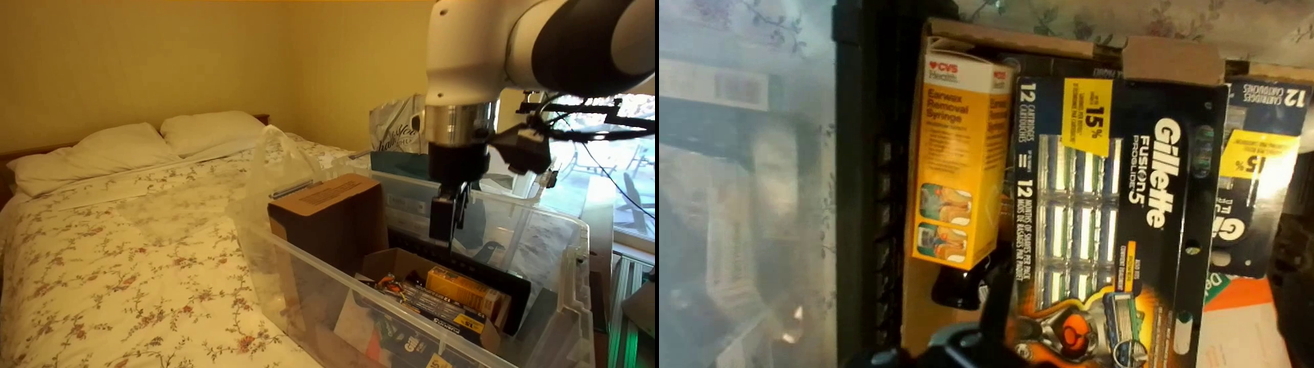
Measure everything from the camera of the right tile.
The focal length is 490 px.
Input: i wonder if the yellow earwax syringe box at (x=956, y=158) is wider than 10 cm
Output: nope
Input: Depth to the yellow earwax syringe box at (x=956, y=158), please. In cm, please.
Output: The camera is 30.2 cm from the yellow earwax syringe box at (x=956, y=158).
